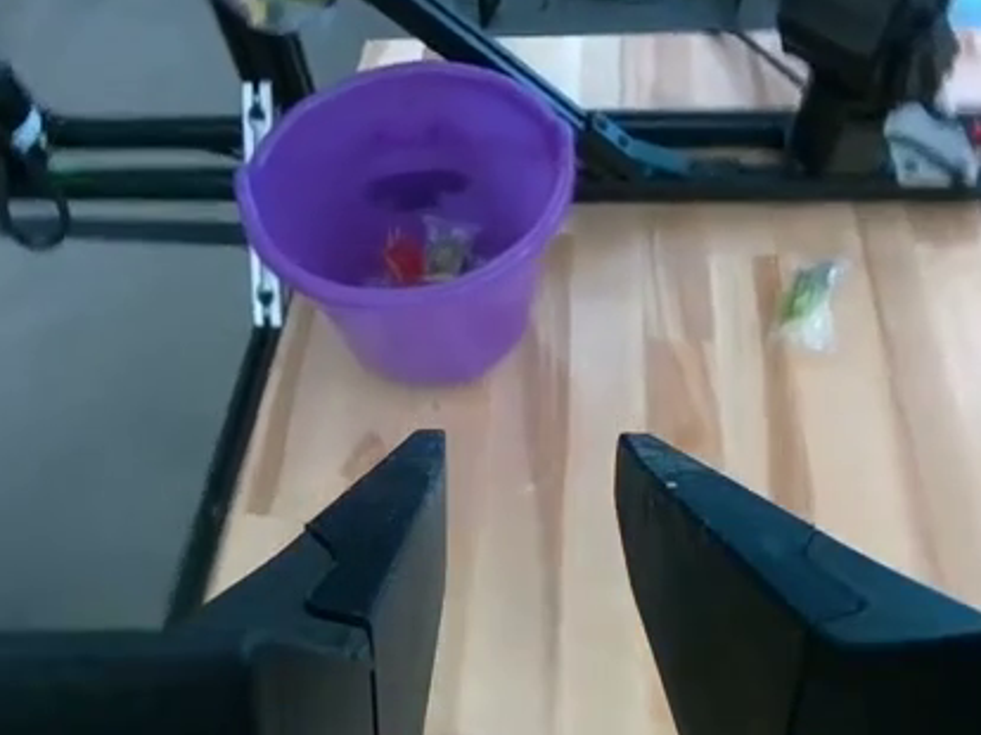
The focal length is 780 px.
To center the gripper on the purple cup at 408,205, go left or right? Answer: left
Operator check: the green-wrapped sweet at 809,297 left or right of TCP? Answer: right
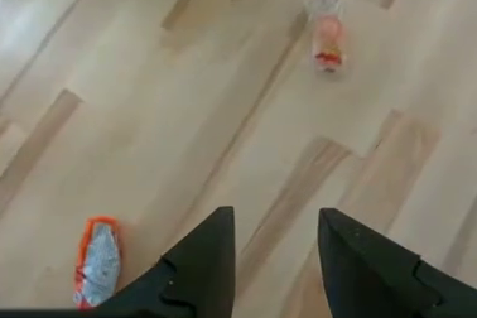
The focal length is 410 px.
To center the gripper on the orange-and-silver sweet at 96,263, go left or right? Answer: left
